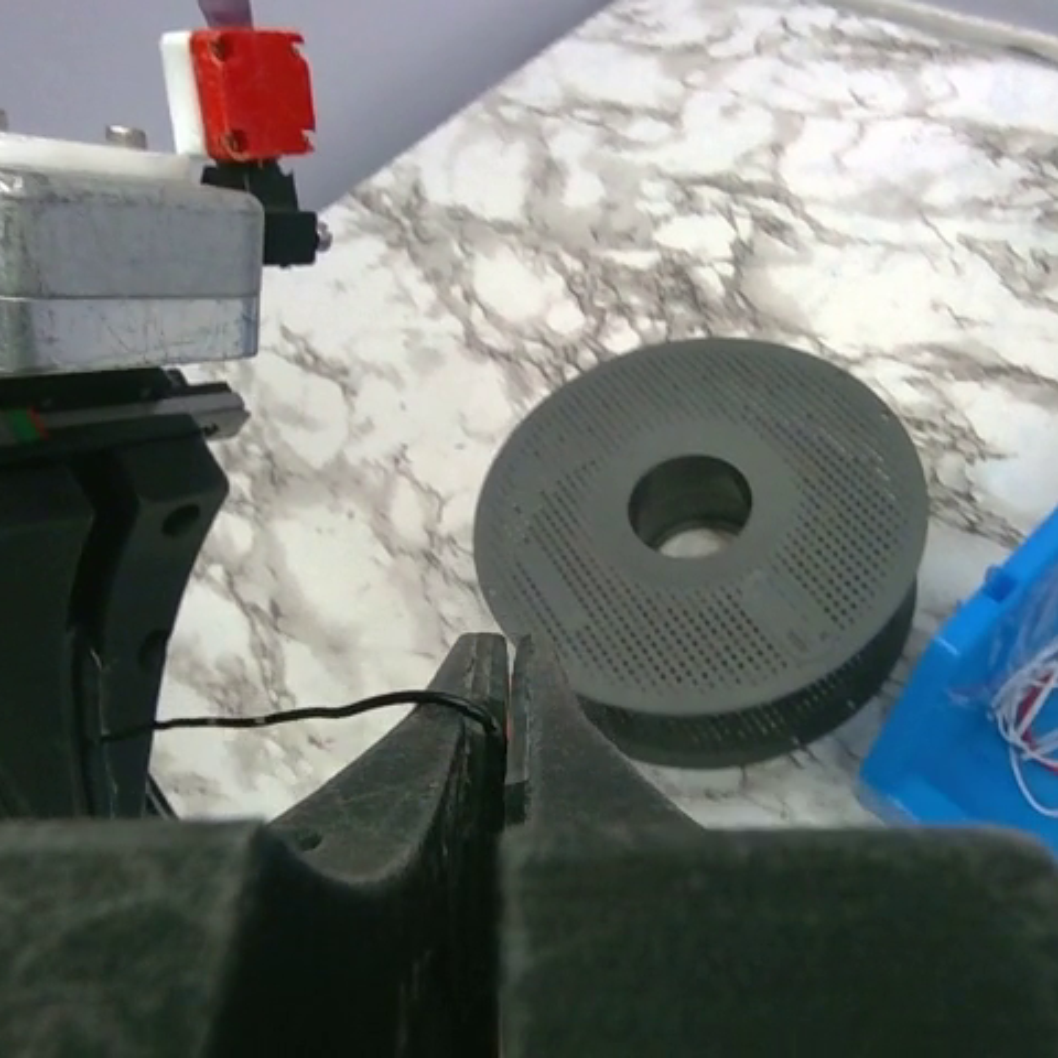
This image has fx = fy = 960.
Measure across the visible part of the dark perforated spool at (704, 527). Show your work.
Actual span ≈ 20.3 cm
Endpoints: (564, 387), (871, 694)
Span in the image = √((871 - 564)² + (694 - 387)²) = 434 px
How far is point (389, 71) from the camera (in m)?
0.761
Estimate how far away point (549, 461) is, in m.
0.455
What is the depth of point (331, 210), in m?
0.731
